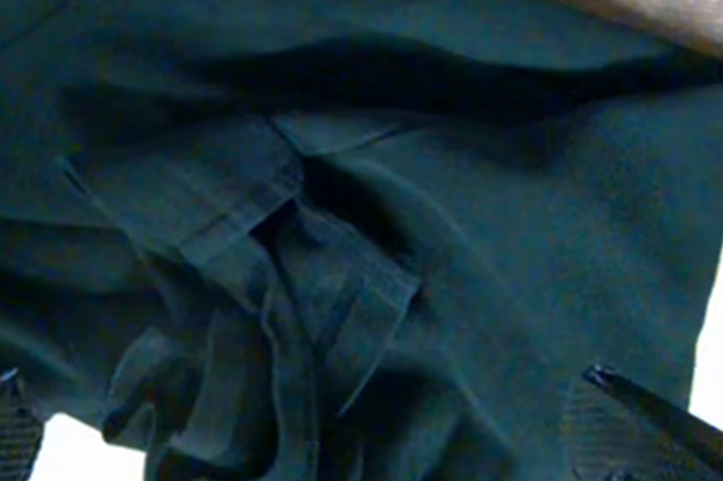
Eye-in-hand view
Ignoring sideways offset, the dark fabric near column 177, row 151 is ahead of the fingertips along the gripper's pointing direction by 0.10 m.
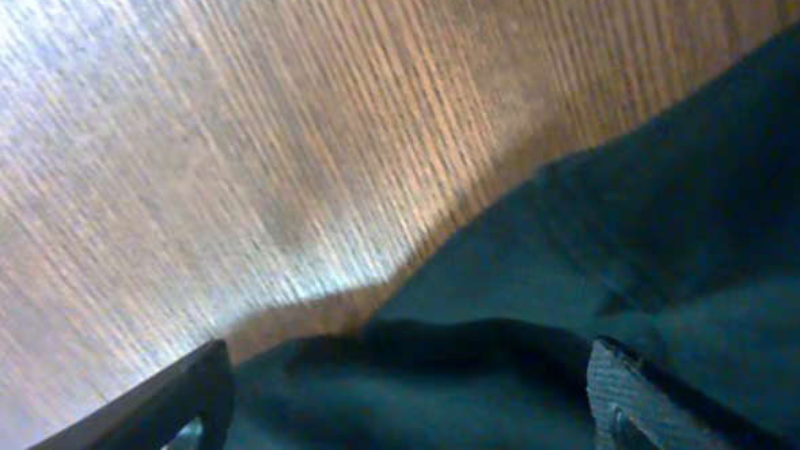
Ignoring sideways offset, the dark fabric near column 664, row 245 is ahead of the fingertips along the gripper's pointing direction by 0.02 m.
